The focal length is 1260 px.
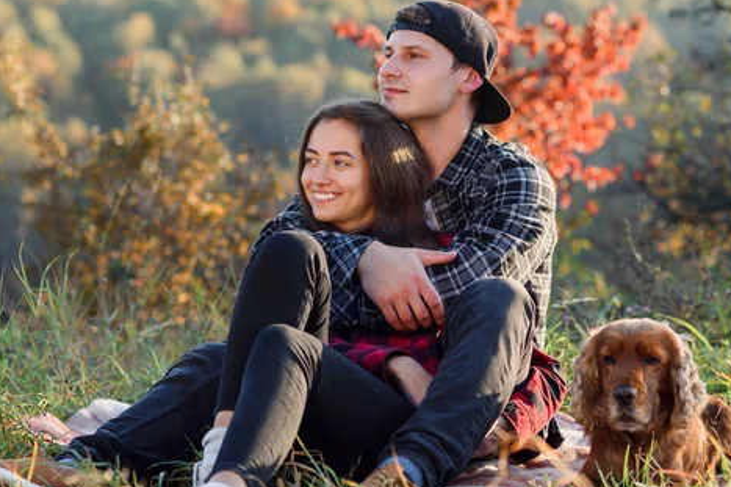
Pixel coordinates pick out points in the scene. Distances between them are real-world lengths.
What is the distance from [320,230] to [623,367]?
42.6 inches

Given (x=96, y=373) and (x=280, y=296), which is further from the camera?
(x=96, y=373)

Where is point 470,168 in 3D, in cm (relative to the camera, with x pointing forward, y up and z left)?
(415, 25, -34)

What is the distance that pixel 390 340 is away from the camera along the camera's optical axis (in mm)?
3861

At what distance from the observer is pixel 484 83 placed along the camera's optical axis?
14.0ft

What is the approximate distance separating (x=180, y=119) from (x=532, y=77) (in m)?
2.87

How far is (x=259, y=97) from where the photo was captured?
27882mm

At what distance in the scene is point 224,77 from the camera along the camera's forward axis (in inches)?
1122

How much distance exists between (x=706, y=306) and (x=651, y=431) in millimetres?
2666

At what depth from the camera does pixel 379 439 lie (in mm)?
3407

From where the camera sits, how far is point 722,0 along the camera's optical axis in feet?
32.1

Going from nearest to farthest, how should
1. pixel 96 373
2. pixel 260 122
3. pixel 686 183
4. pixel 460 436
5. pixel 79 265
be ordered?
1. pixel 460 436
2. pixel 96 373
3. pixel 79 265
4. pixel 686 183
5. pixel 260 122

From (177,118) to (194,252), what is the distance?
1.35 meters

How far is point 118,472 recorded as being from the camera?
3.17 metres

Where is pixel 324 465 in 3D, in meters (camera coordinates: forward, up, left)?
(3.17, -0.56, 0.10)

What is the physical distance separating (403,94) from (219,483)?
1.68 m

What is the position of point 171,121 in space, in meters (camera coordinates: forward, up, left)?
(9.98, 0.97, 1.54)

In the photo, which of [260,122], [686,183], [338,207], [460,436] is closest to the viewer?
[460,436]

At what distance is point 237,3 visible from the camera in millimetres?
33470

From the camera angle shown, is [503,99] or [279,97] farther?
[279,97]

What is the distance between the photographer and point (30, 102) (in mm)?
10265

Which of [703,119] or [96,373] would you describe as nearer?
[96,373]

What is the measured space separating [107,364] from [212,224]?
420 cm
